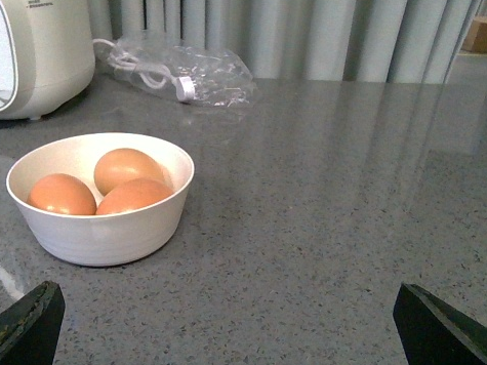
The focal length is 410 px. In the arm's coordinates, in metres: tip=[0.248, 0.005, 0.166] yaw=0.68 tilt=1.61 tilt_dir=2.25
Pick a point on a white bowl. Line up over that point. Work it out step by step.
White bowl: pixel (120, 238)
Spot straight below the gripper: below the picture
Offset right in the picture ≈ -0.048 m
Offset up in the picture ≈ 0.117 m
Picture right, in the arm's axes = (cos(yaw), sin(yaw)) = (cos(0.68), sin(0.68)) = (0.778, 0.629)
Picture up, in the arm's axes = (-sin(yaw), cos(yaw)) = (-0.629, 0.778)
Move = offset right × picture right + offset up × picture up = -0.048 × (0.778, 0.629) + 0.117 × (-0.629, 0.778) = (-0.111, 0.061) m
Goal = tip + move = (0.248, 0.005) + (-0.111, 0.061) = (0.137, 0.066) m
Length of the move = √((-0.111)² + 0.061²) = 0.127 m
Lined up before moving (within 0.02 m)? 0.127 ≥ 0.02, so no
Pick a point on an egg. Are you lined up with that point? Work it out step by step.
Egg: pixel (58, 193)
Spot straight below the gripper: below the picture
Offset right in the picture ≈ -0.087 m
Offset up in the picture ≈ 0.144 m
Picture right, in the arm's axes = (cos(yaw), sin(yaw)) = (cos(0.68), sin(0.68)) = (0.778, 0.629)
Picture up, in the arm's axes = (-sin(yaw), cos(yaw)) = (-0.629, 0.778)
Move = offset right × picture right + offset up × picture up = -0.087 × (0.778, 0.629) + 0.144 × (-0.629, 0.778) = (-0.158, 0.057) m
Goal = tip + move = (0.248, 0.005) + (-0.158, 0.057) = (0.090, 0.062) m
Length of the move = √((-0.158)² + 0.057²) = 0.168 m
Lined up (within 0.02 m)? 0.168 ≥ 0.02, so no
